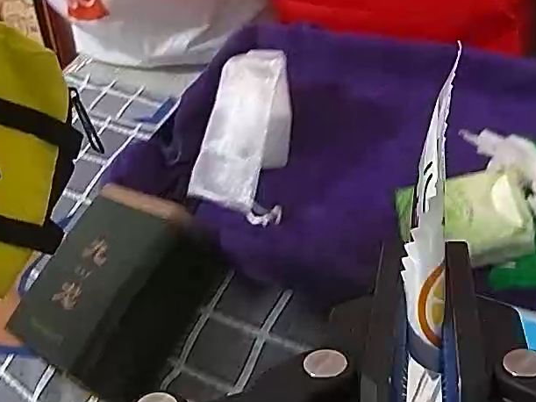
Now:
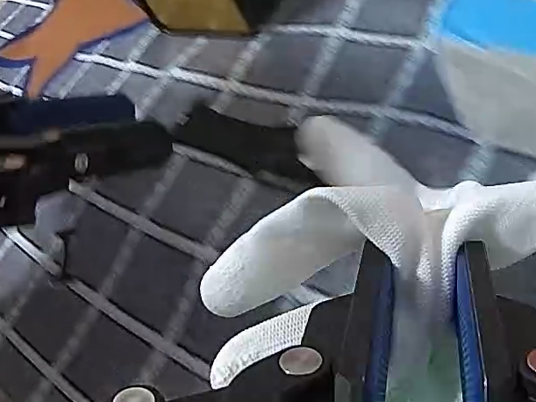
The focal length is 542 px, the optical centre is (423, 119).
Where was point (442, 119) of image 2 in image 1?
out of view
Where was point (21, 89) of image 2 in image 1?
out of view
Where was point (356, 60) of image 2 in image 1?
out of view
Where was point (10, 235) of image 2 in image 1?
out of view
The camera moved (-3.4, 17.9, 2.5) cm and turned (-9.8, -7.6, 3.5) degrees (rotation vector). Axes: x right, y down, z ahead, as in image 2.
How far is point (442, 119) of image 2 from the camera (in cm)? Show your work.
In image 1: out of view, so can't triangulate
Estimated depth ≈ 20.4 cm
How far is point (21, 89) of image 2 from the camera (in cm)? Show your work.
In image 1: out of view, so can't triangulate
Estimated depth ≈ 30.1 cm
